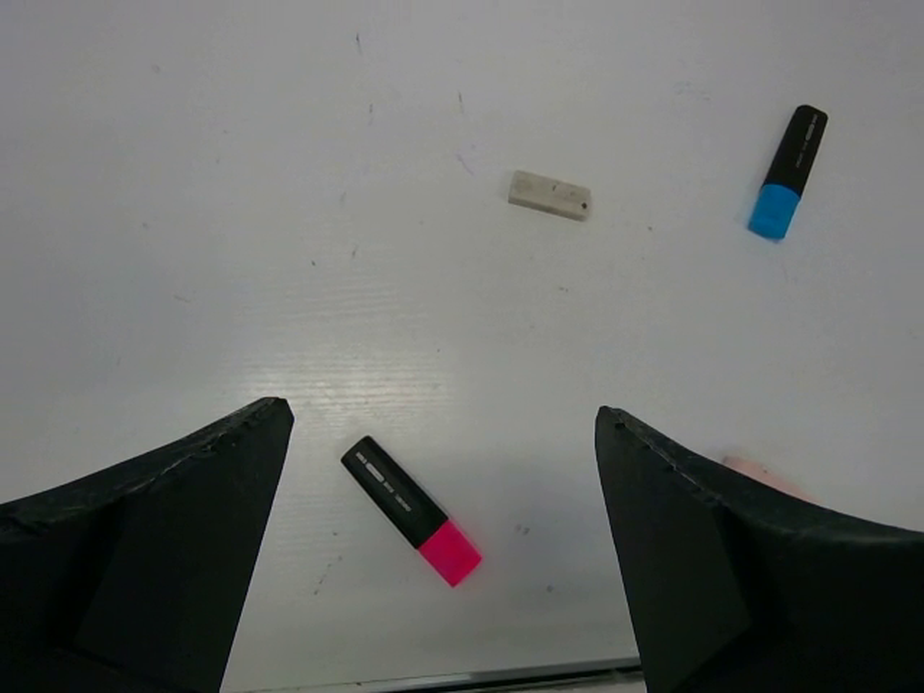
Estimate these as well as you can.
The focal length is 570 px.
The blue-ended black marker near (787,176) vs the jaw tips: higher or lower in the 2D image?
Higher.

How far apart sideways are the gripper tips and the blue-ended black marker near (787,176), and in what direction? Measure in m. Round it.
0.23m right.

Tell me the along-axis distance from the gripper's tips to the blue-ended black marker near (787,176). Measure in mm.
263mm.

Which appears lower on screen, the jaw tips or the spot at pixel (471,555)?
The spot at pixel (471,555).

